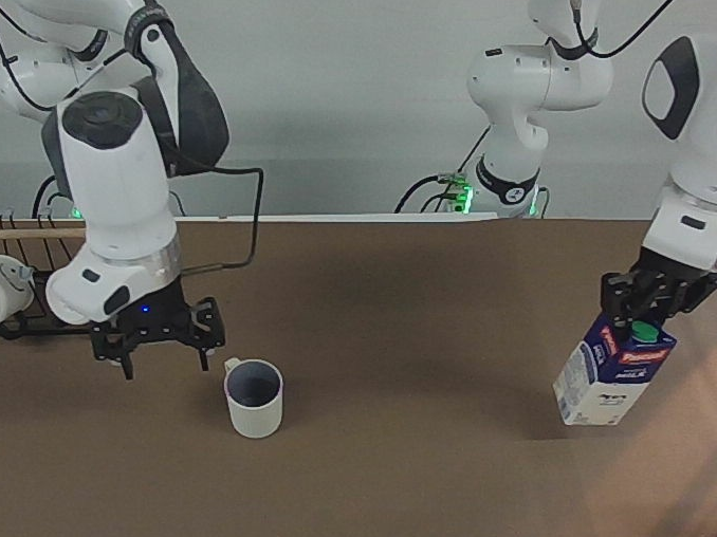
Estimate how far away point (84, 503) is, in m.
0.911
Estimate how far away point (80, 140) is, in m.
0.542
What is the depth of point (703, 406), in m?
1.021
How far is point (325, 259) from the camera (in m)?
1.194
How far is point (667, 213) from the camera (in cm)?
62.3
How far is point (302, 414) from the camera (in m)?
1.001
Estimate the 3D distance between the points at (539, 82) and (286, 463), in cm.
77.3
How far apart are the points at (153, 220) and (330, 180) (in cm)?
142.3
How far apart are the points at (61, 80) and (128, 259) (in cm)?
62.4
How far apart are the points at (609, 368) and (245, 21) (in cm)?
121.7
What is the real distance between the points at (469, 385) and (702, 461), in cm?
35.5
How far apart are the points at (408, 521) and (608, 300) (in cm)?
39.5
